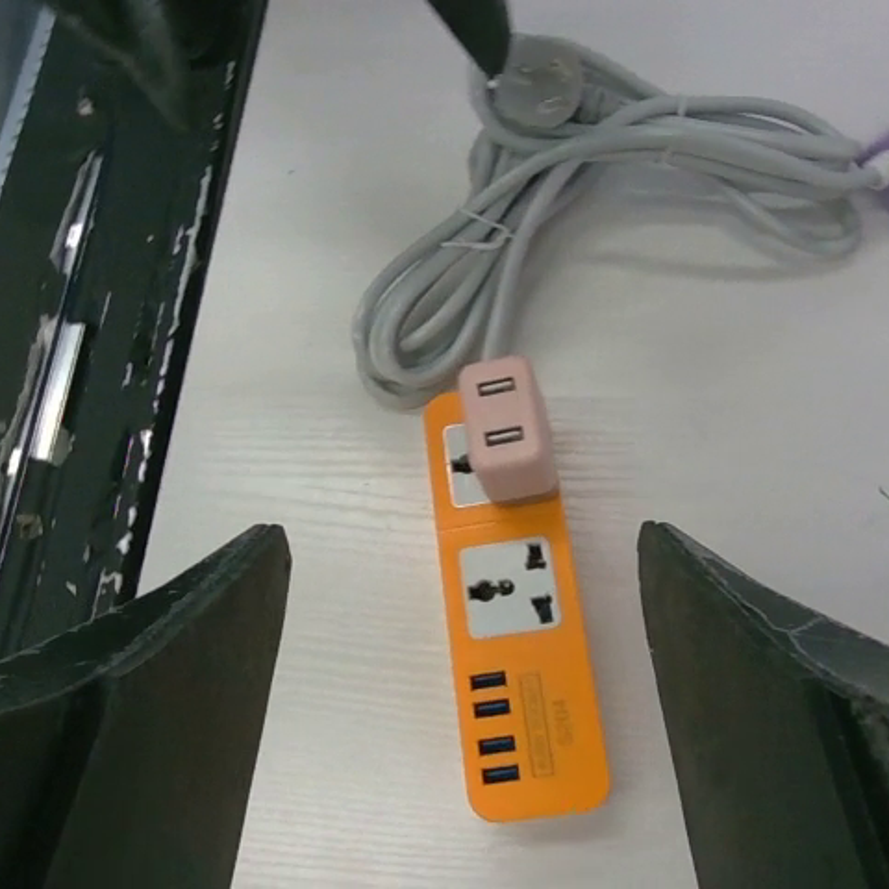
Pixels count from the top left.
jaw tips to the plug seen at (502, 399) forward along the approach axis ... 10cm.
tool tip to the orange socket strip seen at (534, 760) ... 15cm.
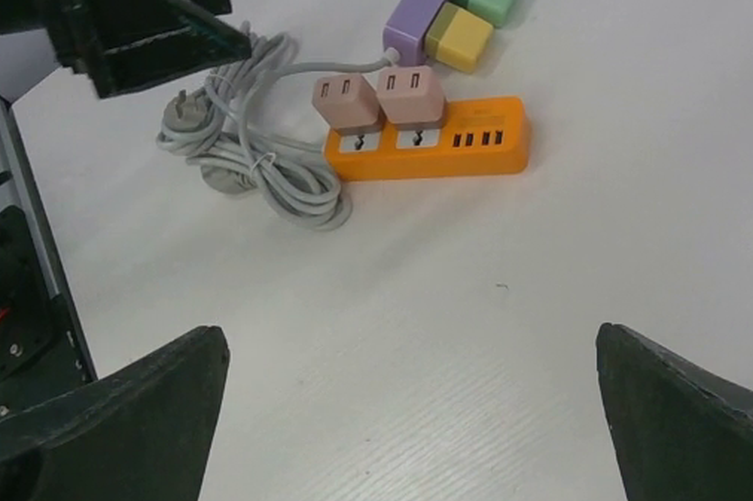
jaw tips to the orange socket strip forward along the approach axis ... 28cm.
